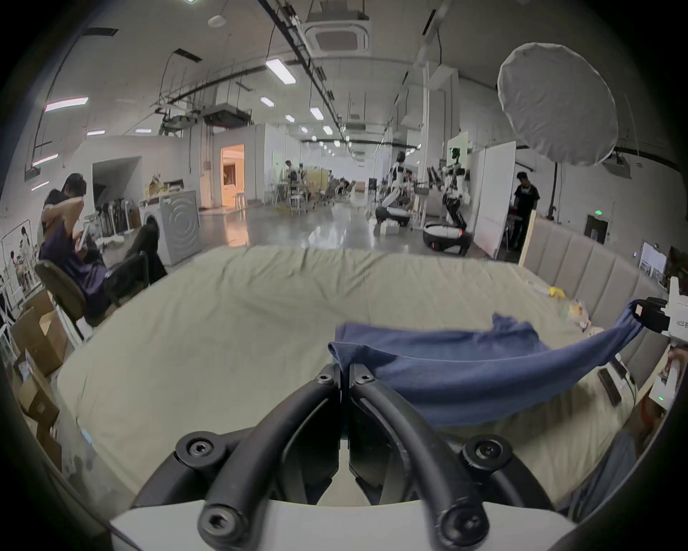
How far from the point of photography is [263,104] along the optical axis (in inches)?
193.06

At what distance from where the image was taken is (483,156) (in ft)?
8.698

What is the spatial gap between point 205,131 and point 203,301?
7.689 metres

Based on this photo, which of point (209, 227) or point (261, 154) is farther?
point (261, 154)

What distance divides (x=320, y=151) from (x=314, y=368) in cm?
743.9

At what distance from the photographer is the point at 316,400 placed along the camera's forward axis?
0.073 meters

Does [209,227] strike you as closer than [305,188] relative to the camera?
Yes

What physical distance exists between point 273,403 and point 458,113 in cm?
702.2

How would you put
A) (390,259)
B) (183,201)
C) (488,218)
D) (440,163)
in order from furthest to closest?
(440,163), (488,218), (183,201), (390,259)

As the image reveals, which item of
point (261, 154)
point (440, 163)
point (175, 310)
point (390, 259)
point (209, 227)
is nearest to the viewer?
point (175, 310)

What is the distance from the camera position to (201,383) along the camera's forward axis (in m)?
0.334

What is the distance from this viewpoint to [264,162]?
5.658 m

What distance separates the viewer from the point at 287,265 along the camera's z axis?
911 mm

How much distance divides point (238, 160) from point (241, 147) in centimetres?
46.1

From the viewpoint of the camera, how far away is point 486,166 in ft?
8.492

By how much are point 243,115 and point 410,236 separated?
21.259ft

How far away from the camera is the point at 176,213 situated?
1.727 m

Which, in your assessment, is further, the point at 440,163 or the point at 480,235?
the point at 440,163

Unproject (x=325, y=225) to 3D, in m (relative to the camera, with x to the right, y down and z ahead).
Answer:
(-0.385, -1.039, 4.057)

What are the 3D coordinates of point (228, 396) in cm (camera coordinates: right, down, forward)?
(-23.4, 24.2, 32.3)

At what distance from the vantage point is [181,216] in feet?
5.899

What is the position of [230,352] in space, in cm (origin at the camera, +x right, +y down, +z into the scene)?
(-27.9, 18.6, 43.1)

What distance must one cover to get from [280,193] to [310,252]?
5934 mm
